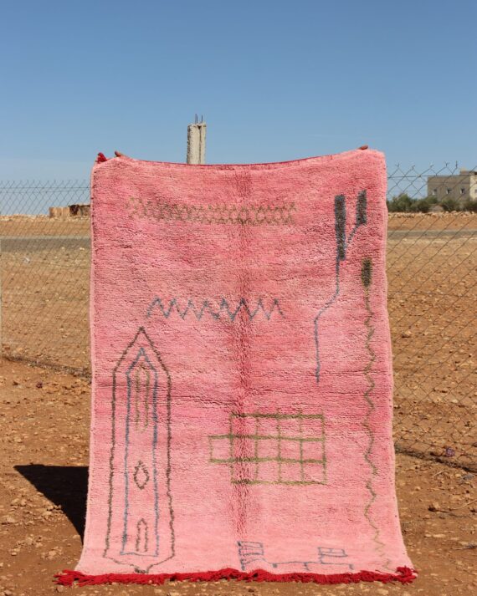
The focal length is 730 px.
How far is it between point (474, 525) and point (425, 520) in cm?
23

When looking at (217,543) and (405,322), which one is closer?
(217,543)

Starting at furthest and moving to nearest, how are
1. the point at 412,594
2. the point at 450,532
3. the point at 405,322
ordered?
the point at 405,322 → the point at 450,532 → the point at 412,594

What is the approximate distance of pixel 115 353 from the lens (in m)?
3.27

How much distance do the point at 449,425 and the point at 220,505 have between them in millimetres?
2179

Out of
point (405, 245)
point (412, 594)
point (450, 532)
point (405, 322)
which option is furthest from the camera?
point (405, 245)

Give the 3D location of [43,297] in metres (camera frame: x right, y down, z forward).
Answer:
(-2.57, -0.01, 9.62)

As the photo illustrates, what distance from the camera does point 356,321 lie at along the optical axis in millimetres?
3205

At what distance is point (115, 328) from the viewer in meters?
3.26

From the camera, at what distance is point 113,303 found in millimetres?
3264

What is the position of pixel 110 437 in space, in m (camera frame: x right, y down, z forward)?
(-0.57, 0.62, 3.26)

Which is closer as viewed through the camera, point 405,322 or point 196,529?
point 196,529

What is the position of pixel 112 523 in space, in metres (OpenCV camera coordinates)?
(-0.56, 1.00, 3.22)

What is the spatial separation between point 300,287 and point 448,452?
176cm

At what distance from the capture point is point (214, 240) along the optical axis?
10.7 ft

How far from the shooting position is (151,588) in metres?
2.94

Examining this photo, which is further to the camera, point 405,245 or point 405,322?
point 405,245

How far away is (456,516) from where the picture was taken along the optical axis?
3639 millimetres

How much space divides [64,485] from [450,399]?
9.21ft

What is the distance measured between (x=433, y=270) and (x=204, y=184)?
7659 millimetres

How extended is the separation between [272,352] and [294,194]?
713mm

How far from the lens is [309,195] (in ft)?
10.6

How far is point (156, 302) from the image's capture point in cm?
326
